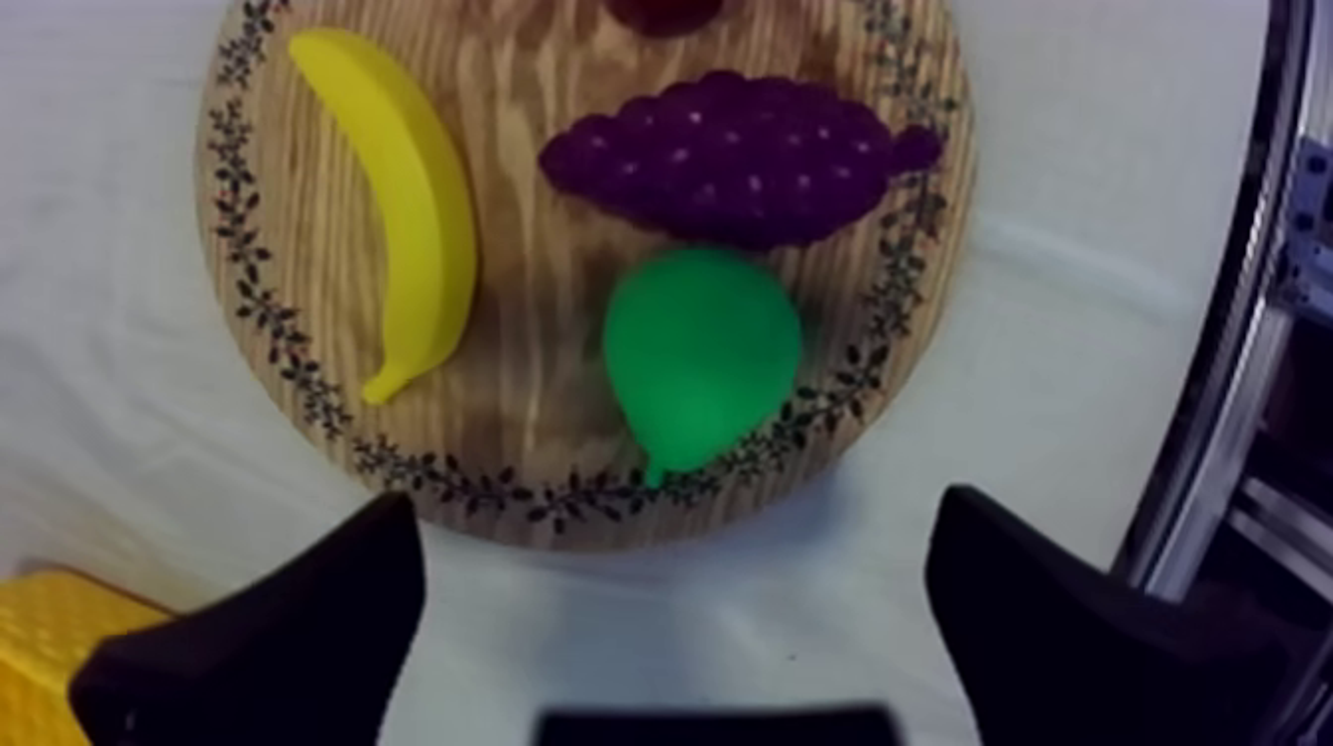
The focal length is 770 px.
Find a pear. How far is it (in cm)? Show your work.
Location: (697, 354)
Edges: (668, 251), (738, 443)
Size in the image = sqrt((738 - 668)^2 + (443 - 251)^2) = 204 px
Actual size: about 7.2 cm
Depth = focal length * actual size / size in the image = 770 * 7.2 / 204 = 27.2 cm
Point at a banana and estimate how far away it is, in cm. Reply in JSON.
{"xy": [407, 217], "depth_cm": 26.7}
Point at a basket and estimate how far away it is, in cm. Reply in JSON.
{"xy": [42, 633], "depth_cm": 28.4}
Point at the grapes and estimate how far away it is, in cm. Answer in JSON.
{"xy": [725, 155], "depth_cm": 23.7}
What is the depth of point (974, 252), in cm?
29.4
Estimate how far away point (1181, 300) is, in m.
0.291
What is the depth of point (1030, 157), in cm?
28.3
